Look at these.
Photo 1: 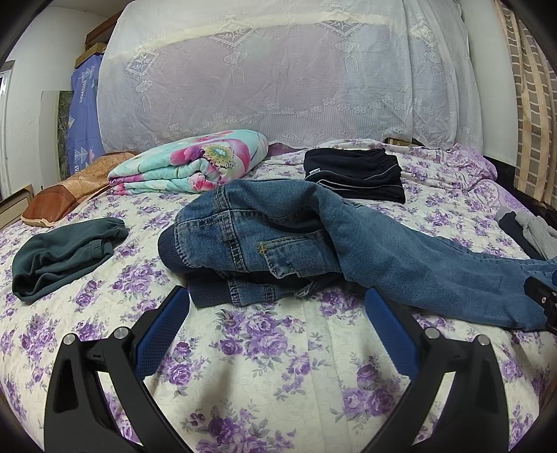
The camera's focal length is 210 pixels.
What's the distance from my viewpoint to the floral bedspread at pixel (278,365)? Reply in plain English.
I'd say 138mm.
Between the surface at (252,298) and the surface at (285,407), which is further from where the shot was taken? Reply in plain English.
Farther: the surface at (252,298)
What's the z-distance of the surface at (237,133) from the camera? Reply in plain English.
Maybe 674mm.
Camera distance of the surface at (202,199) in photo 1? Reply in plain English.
The depth is 199mm.
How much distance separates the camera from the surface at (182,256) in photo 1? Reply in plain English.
The surface at (182,256) in photo 1 sits about 176mm away.
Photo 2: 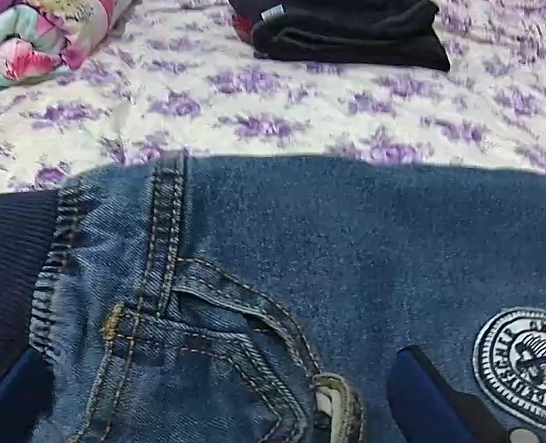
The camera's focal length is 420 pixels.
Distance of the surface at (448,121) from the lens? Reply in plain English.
326mm, roughly.
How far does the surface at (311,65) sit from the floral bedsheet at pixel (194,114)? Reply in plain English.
Around 175mm.
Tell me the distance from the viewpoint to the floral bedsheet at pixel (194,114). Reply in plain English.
Depth: 310mm.
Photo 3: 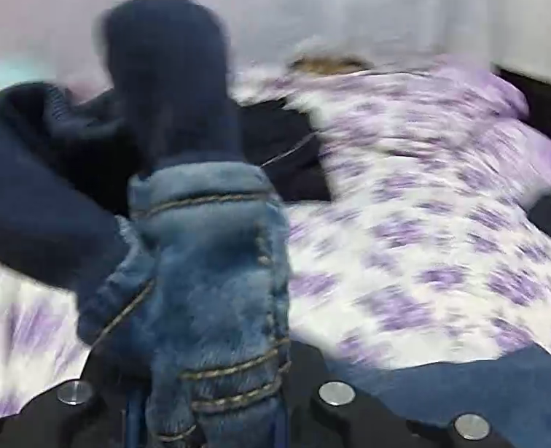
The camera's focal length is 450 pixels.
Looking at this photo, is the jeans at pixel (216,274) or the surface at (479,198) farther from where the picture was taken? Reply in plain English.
The surface at (479,198) is more distant.
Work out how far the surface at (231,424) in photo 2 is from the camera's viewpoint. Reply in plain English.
The camera is 96mm from the surface at (231,424) in photo 2.
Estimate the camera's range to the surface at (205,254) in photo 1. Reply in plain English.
176mm from the camera.
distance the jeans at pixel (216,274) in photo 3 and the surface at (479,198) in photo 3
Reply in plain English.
Just about 624mm.
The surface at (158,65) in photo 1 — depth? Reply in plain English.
About 629mm from the camera.
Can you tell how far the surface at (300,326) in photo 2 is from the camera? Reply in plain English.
Roughly 120mm from the viewpoint.
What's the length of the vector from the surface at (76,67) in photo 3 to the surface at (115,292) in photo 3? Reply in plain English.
Roughly 835mm.
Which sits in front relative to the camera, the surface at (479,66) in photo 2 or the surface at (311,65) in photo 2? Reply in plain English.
The surface at (311,65) in photo 2 is closer to the camera.
